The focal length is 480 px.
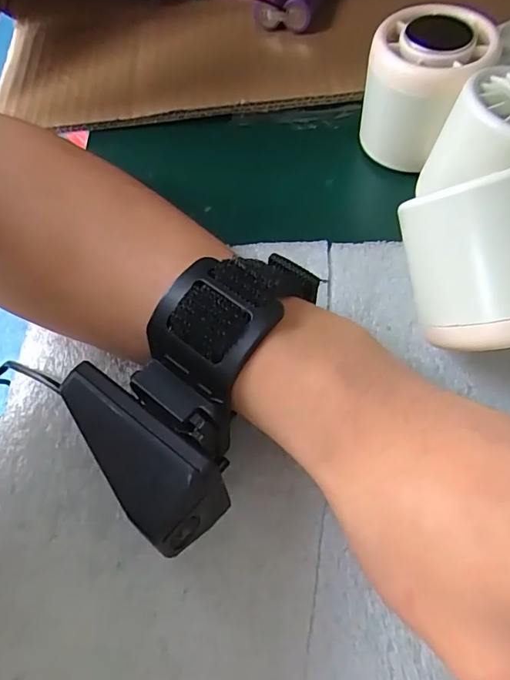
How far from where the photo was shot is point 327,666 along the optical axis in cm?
15.3

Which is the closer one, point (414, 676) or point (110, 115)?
point (414, 676)

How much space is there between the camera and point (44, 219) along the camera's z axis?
0.573ft

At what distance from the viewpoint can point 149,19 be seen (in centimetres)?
29.8

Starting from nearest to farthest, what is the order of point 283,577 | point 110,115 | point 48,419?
point 283,577, point 48,419, point 110,115

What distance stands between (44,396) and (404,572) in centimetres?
15.7

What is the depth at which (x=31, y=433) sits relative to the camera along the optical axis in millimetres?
197

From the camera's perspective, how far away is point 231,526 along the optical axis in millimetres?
175

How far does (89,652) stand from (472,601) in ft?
0.414

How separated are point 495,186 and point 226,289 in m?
0.087

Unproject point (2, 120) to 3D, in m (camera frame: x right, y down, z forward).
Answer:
(-0.109, -0.094, 0.205)

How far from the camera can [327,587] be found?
0.536 feet

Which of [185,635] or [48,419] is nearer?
[185,635]

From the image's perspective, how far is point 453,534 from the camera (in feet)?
0.353

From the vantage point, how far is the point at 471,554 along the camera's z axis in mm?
104

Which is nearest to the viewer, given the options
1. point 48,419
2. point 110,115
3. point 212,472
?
point 212,472

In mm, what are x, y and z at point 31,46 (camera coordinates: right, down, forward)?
(-145, -191, 309)

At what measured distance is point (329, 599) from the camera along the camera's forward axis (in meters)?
0.162

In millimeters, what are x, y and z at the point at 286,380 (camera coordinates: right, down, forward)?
(9, 12, 136)

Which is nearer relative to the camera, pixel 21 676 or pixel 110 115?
pixel 21 676

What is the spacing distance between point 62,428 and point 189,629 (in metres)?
0.091

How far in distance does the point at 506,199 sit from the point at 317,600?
0.144 m

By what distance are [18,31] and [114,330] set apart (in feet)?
0.897
